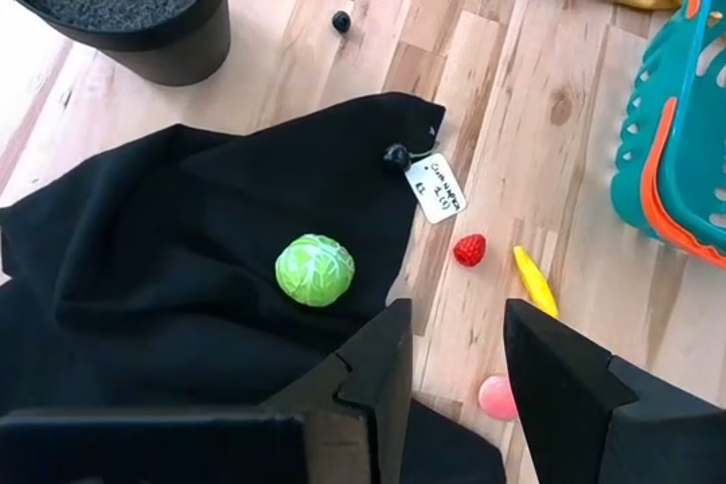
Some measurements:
(1) If pixel rows were numbered from the bottom of the photo upward, which of the lime-green cabbage ball @ x=313, y=266 or the paper tag @ x=437, y=188 would sit on a lower-numbered row?
Solution: the lime-green cabbage ball
(2) In a swap of the lime-green cabbage ball @ x=313, y=266 and the pink ball @ x=496, y=401, is the pink ball @ x=496, y=401's trip across the image toward the right or left?
Solution: left
(3) From the camera's view, to which side is the gripper displaced from the pink ball @ x=496, y=401, left or right?
Solution: left
(4) To slide the yellow pepper @ x=533, y=276 away from the centre of the photo, which side of it should you push on, right or left?
Solution: left
(5) Which side of the lime-green cabbage ball @ x=313, y=266, left or right in the image, would need padding to protect it from a sideways knock against the yellow pepper @ x=533, y=276?
Solution: right
(6) For a loop over y counting up from 0 in top-left-origin pixel coordinates, which is reached first, the yellow pepper @ x=533, y=276 or the paper tag @ x=437, y=188?
Solution: the paper tag
